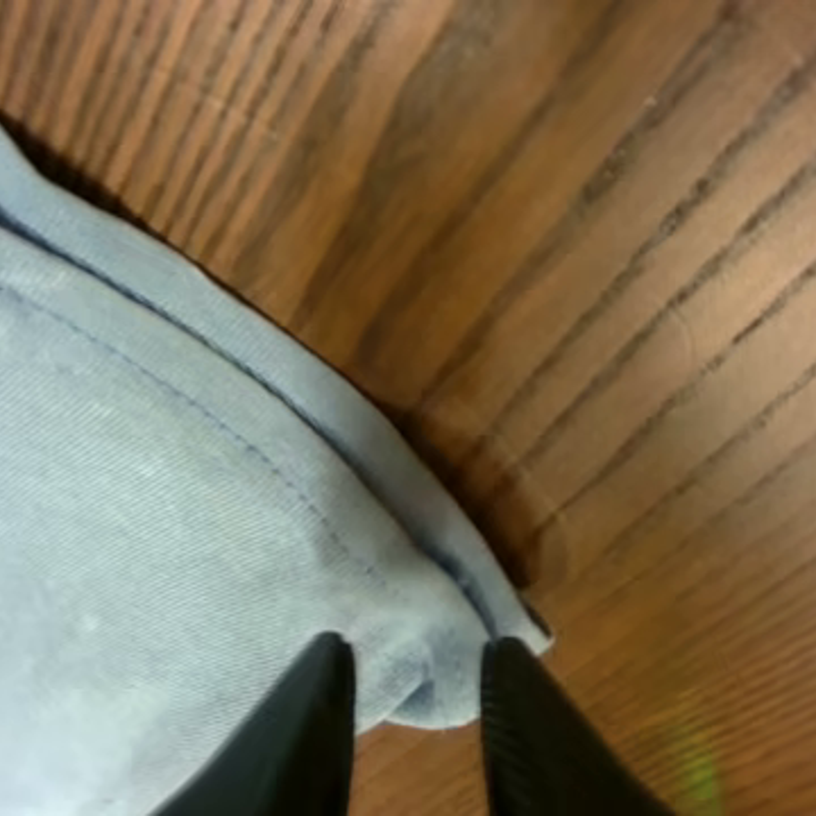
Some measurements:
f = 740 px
Required end-effector translation to the blue cloth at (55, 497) in millimetres? A rough figure will do.
Answer:
left 65, up 1, forward 41
